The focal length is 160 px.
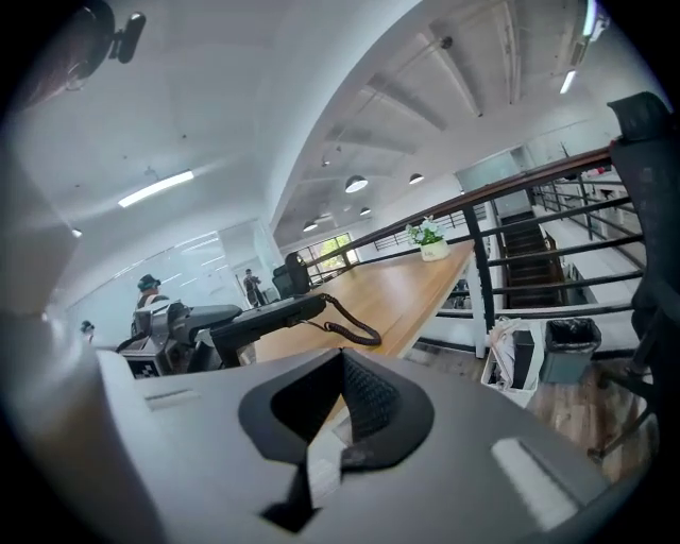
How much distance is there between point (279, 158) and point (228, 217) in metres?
1.765

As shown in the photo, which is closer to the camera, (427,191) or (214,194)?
(214,194)

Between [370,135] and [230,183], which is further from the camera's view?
[370,135]

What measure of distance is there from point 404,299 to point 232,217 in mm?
3708

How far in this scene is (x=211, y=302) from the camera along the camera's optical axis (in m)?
2.605

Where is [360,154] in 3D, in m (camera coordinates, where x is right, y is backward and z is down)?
(0.511, -4.084, -3.315)

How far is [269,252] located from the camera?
337.4 cm

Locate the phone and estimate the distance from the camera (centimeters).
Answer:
(271, 311), 24.1 centimeters

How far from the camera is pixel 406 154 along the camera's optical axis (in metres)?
4.796

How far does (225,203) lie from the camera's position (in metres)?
2.818

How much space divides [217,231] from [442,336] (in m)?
3.920

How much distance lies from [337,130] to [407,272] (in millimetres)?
3748

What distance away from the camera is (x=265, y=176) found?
281.3 cm

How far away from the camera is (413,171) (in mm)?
5169

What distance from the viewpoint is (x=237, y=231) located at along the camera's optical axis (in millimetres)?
3163

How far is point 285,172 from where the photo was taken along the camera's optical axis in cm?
201.5

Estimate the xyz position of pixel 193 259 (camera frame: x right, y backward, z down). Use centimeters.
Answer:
(-292.0, -248.8, -17.8)

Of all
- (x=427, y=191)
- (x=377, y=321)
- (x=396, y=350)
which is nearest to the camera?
(x=396, y=350)
